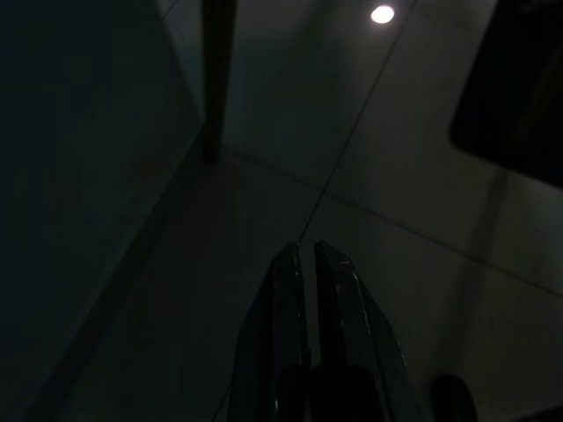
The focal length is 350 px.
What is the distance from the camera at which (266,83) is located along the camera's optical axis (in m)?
0.86

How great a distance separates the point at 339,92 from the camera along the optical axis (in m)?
0.85

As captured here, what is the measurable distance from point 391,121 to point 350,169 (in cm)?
15.9

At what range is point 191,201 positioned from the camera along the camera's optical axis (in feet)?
2.56

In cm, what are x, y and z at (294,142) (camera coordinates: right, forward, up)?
(3.0, 81.8, 16.0)

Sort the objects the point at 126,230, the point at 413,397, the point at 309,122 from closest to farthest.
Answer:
the point at 413,397 < the point at 126,230 < the point at 309,122

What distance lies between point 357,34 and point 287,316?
97.4cm

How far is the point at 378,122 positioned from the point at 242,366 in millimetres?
832

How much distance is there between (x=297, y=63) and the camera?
0.88 meters

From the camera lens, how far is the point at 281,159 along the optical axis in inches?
31.81

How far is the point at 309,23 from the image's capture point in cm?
91.0

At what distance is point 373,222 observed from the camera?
75.9 centimetres

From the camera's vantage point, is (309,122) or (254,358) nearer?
(254,358)

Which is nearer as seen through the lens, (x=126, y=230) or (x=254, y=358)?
(x=254, y=358)

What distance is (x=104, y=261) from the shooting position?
61.2 cm

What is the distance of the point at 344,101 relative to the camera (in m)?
0.85

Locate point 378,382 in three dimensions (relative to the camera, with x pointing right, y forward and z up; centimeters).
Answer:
(1.8, 6.6, -3.2)

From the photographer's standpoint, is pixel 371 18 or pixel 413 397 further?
pixel 371 18

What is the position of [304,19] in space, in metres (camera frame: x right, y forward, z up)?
(0.062, 0.913, 0.501)

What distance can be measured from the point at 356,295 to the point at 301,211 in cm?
69.0

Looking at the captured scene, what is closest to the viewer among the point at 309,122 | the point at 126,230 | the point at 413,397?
the point at 413,397

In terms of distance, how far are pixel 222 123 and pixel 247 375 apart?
71.9cm

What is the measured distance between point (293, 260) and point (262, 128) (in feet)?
2.50
